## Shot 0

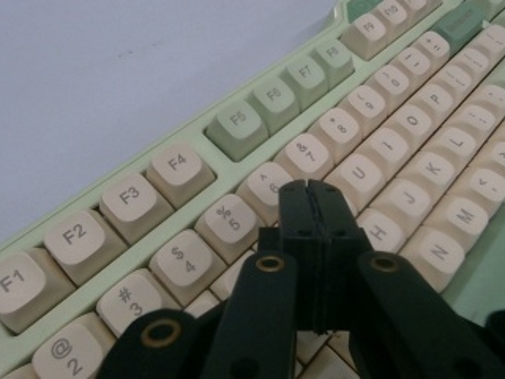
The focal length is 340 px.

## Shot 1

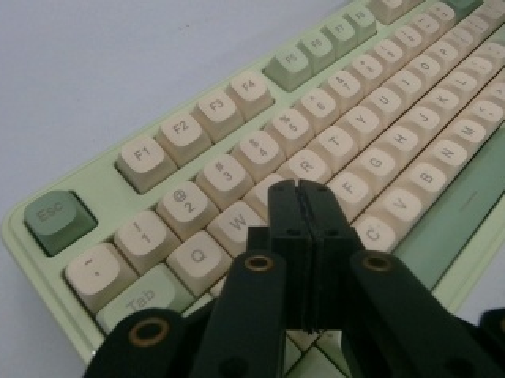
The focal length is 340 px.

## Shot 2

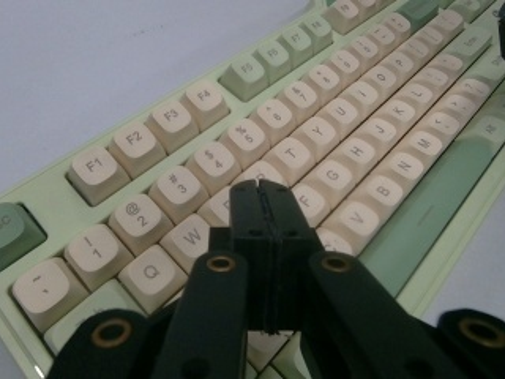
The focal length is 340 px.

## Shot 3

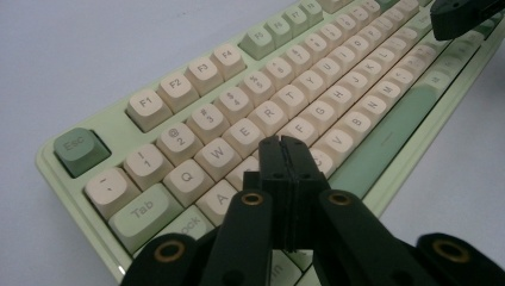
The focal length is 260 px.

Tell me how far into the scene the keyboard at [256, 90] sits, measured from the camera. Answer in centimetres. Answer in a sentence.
Its depth is about 15.0 centimetres.
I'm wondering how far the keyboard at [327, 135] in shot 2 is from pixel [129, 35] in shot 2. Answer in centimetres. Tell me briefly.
16.2 centimetres
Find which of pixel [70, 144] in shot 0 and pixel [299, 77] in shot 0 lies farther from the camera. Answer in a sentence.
The farther one is pixel [70, 144] in shot 0.
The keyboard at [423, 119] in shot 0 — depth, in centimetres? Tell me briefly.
Estimated at 14.1 centimetres.
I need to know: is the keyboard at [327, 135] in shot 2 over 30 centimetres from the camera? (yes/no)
no
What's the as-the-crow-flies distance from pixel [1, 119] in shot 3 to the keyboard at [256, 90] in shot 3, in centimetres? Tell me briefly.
Roughly 16.9 centimetres in a straight line.
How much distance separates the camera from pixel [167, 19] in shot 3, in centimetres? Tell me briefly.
23.8 centimetres from the camera.
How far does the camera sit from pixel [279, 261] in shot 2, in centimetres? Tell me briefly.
Depth: 7.3 centimetres.
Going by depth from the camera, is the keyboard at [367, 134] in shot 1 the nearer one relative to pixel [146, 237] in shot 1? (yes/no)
no
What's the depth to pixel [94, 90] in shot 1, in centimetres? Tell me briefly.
20.9 centimetres, roughly.
